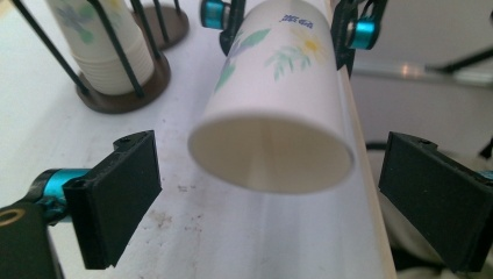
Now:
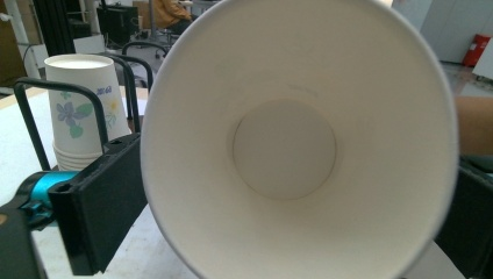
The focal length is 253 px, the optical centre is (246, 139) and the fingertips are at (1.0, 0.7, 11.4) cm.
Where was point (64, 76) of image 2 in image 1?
out of view
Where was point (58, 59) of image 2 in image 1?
out of view
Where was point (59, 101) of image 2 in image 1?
[58, 5]
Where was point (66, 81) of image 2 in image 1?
out of view
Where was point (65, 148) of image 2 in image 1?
[83, 54]
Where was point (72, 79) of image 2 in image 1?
out of view
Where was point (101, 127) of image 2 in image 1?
[109, 30]
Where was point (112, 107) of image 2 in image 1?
[112, 4]
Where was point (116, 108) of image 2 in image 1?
[117, 5]
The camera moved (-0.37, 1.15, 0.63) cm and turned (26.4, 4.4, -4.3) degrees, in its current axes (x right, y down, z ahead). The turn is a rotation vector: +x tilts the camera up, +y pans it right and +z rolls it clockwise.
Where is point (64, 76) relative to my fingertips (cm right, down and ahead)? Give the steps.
Match in image 1: out of view, so can't triangulate
Depth by eye ≈ 20.8 cm
Right of the camera ≈ -15.1 cm
Down from the camera ≈ -5.3 cm
From the fingertips = (right, down, depth) − fingertips = (-15.1, -5.3, 20.8) − (1.0, 0.7, 11.4) = (-16.1, -6.0, 9.4) cm
Is that point where the fingertips would close? no
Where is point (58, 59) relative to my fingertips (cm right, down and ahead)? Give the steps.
Match in image 1: out of view, so can't triangulate
Depth by eye ≈ 22.4 cm
Right of the camera ≈ -16.8 cm
Down from the camera ≈ -7.1 cm
From the fingertips = (right, down, depth) − fingertips = (-16.8, -7.1, 22.4) − (1.0, 0.7, 11.4) = (-17.8, -7.8, 11.0) cm
Is that point where the fingertips would close? no
